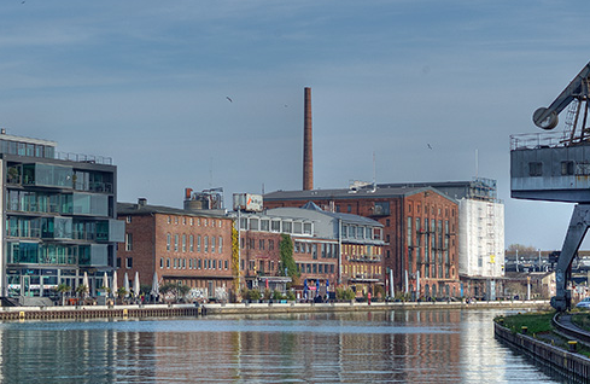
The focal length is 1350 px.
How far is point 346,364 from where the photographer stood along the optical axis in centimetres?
5960

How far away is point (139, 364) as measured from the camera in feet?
191

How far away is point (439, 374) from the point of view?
53808 mm

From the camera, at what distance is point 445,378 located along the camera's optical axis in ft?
170

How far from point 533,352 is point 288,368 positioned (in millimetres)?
15756

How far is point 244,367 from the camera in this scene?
5576 cm

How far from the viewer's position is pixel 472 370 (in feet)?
186

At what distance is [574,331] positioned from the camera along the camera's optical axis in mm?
66346

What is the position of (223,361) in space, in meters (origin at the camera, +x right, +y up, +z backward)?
(-3.15, -7.50, -60.01)

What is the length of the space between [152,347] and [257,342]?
26.0 ft

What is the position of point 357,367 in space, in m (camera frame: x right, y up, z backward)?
(2.66, -7.42, -57.21)

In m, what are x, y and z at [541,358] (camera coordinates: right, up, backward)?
(11.30, -7.61, -61.93)

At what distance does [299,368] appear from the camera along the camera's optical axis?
5547cm

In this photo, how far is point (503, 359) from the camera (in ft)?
212
